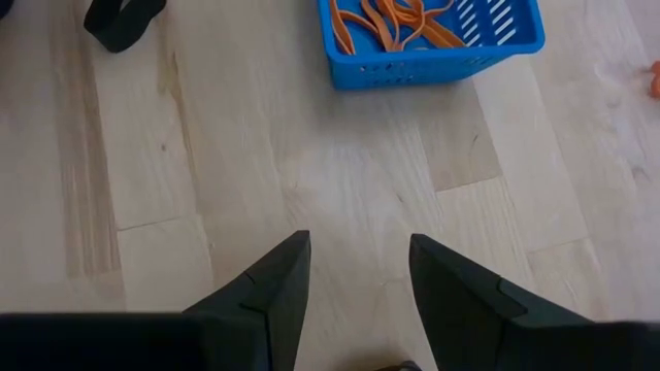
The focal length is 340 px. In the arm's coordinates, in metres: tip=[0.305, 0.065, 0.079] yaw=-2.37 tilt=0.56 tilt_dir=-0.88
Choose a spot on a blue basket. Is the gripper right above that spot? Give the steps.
Blue basket: pixel (498, 26)
Spot straight below the gripper: (340, 249)
Error right in the image ≈ 0.089 m
Error up in the image ≈ 0.128 m
Image right, in the arm's axes = (cos(yaw), sin(yaw)) = (cos(-2.37), sin(-2.37)) = (-0.717, -0.697)
Image up, in the arm's axes = (-sin(yaw), cos(yaw)) = (0.697, -0.717)
Move = error right · image right + error up · image up = 0.089 · (-0.717, -0.697) + 0.128 · (0.697, -0.717) = (0.025, -0.154) m
Goal = tip + move = (0.305, 0.065) + (0.025, -0.154) = (0.330, -0.089) m
Distance to move = √(0.025² + (-0.154)²) = 0.156 m
Lined up (within 0.02 m)? 0.156 ≥ 0.02, so no
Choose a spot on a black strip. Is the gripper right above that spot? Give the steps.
Black strip: pixel (116, 25)
Spot straight below the gripper: (340, 249)
Error right in the image ≈ -0.133 m
Error up in the image ≈ 0.126 m
Image right, in the arm's axes = (cos(yaw), sin(yaw)) = (cos(-2.37), sin(-2.37)) = (-0.717, -0.697)
Image up, in the arm's axes = (-sin(yaw), cos(yaw)) = (0.697, -0.717)
Move = error right · image right + error up · image up = -0.133 · (-0.717, -0.697) + 0.126 · (0.697, -0.717) = (0.183, 0.002) m
Goal = tip + move = (0.305, 0.065) + (0.183, 0.002) = (0.488, 0.067) m
Distance to move = √(0.183² + 0.002²) = 0.183 m
Lined up (within 0.02 m)? 0.183 ≥ 0.02, so no
